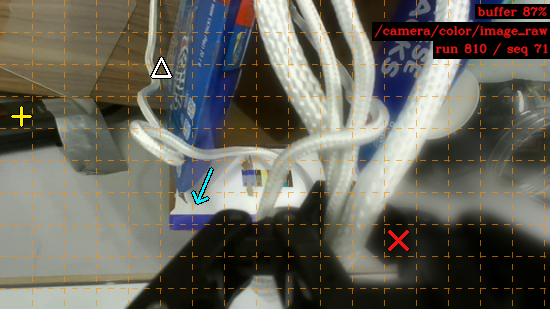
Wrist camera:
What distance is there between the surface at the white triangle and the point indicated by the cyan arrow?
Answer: About 8.3 inches.
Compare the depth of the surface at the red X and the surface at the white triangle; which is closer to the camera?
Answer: The surface at the red X.
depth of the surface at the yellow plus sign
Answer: About 13.1 inches.
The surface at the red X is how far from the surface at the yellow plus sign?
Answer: About 14.0 inches.
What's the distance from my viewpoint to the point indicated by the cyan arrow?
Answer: About 9.8 inches.
